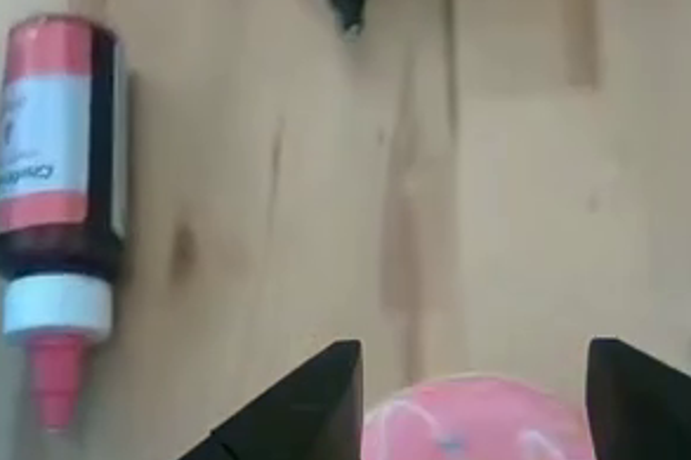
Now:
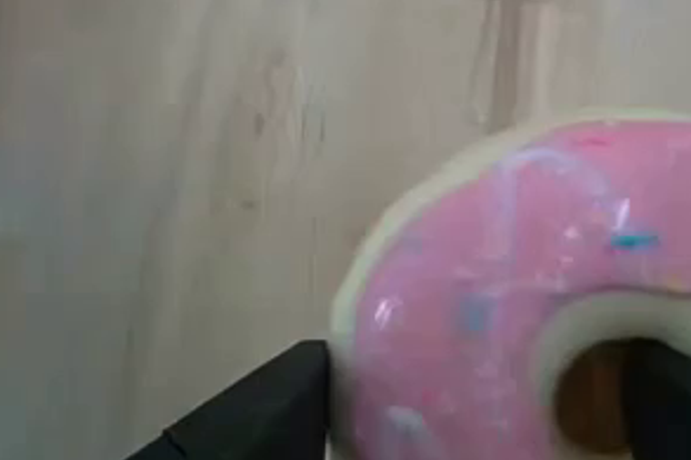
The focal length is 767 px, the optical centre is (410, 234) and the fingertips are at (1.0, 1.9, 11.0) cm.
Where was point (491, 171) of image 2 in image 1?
[378, 414]
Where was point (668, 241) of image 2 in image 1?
[472, 445]
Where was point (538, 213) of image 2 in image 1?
[400, 436]
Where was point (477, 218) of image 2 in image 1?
[371, 442]
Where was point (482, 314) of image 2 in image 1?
out of view
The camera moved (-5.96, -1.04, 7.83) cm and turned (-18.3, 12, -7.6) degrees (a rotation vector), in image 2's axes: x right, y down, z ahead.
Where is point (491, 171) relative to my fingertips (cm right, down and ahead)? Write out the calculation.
Match in image 1: (378, 414)
Lens distortion: small
With the camera's turn undone = (378, 414) rotated by (18.3, -12, 7.6) degrees = (207, 150)
Parallax in x = 207 - 491 = -284 px
Pixels from centre = 207 - 410 = -203 px
Depth = (focal length * move right - pixels from centre * move ahead) / parallax = (767 * (-5.96) - (-203) * 7.83) / (-284) = (-4571.32 - (-1589.49)) / (-284) = -2981.83 / (-284) = 10.5 cm
Right of the camera = (x - centre x) * depth / focal length = (491 - 410) * 10.5 / 767 = 1.1 cm
Down from the camera = (y - centre y) * depth / focal length = (171 - 234) * 10.5 / 767 = -0.9 cm
From the fingertips = (right, down, depth) - fingertips = (1.1, -0.9, 10.5) - (1.0, 1.9, 11.0) = (0.1, -2.8, -0.5) cm
Between the fingers? no
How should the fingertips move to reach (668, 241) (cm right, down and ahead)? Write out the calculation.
Match in image 1: (472, 445)
Lens distortion: small
With the camera's turn undone = (472, 445) rotated by (18.3, -12, 7.6) degrees = (299, 191)
Parallax in x = 299 - 668 = -369 px
Pixels from centre = 299 - 410 = -111 px
Depth = (focal length * move right - pixels from centre * move ahead) / parallax = (767 * (-5.96) - (-111) * 7.83) / (-369) = (-4571.32 - (-869.13)) / (-369) = -3702.19 / (-369) = 10.0 cm
Right of the camera = (x - centre x) * depth / focal length = (668 - 410) * 10.0 / 767 = 3.4 cm
Down from the camera = (y - centre y) * depth / focal length = (241 - 234) * 10.0 / 767 = 0.1 cm
From the fingertips = (right, down, depth) - fingertips = (3.4, 0.1, 10.0) - (1.0, 1.9, 11.0) = (2.4, -1.8, -1.0) cm
Between the fingers? no
